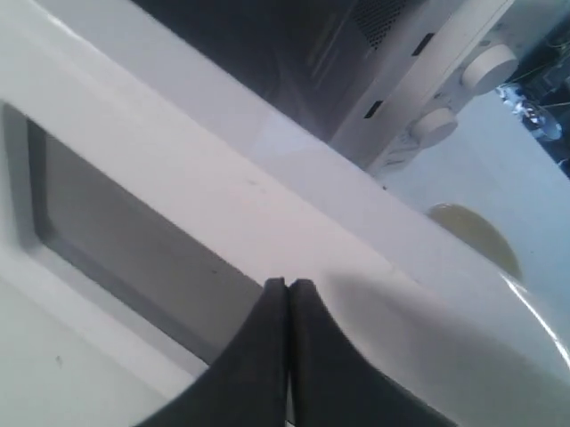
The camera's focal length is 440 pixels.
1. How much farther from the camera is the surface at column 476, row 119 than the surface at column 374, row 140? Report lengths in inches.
13.0 inches
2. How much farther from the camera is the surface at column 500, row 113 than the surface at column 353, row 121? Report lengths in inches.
16.0 inches
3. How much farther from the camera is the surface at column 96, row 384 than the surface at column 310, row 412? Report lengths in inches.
9.5 inches
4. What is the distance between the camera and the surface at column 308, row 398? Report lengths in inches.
2.6 inches
